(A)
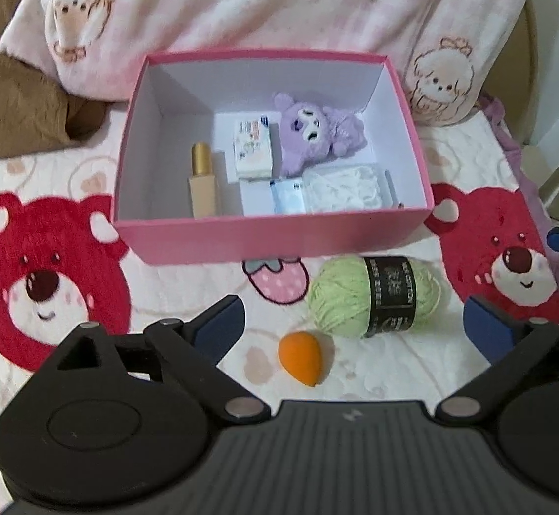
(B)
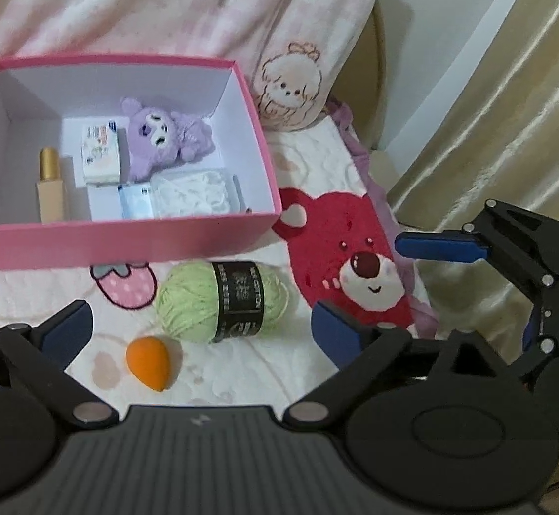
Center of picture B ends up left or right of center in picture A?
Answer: right
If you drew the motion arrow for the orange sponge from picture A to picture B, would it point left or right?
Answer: left
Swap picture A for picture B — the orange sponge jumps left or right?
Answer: left
